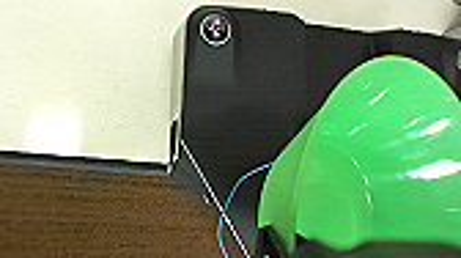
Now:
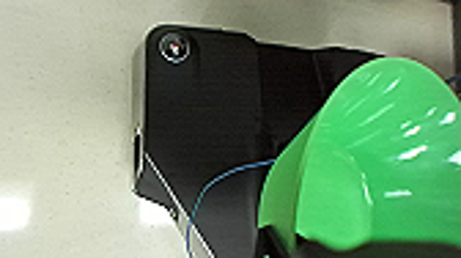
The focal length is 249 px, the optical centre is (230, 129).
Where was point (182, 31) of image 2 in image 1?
[225, 12]
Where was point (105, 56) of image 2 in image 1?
[147, 37]
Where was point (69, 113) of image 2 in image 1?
[113, 94]
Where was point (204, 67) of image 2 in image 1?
[246, 51]
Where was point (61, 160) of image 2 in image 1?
[105, 138]
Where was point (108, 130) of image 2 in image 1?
[148, 111]
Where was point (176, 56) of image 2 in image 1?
[217, 39]
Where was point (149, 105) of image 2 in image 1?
[187, 91]
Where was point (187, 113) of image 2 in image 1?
[226, 101]
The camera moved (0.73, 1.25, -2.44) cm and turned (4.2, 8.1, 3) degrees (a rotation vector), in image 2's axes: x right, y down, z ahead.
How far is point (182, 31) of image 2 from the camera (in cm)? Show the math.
In image 1: (225, 12)
Lens distortion: small
Corrected for the turn = (225, 12) rotated by (-4.2, -8.1, -3) degrees = (185, 33)
Parallax in x = 185 - 182 = 3 px, too small to triangulate
Estimated depth ~ 47.2 cm
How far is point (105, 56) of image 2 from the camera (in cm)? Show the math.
In image 1: (147, 37)
Lens distortion: small
Corrected for the turn = (147, 37) rotated by (-4.2, -8.1, -3) degrees = (104, 58)
Parallax in y = 58 - 56 = 2 px, too small to triangulate
Estimated depth ~ 70.9 cm
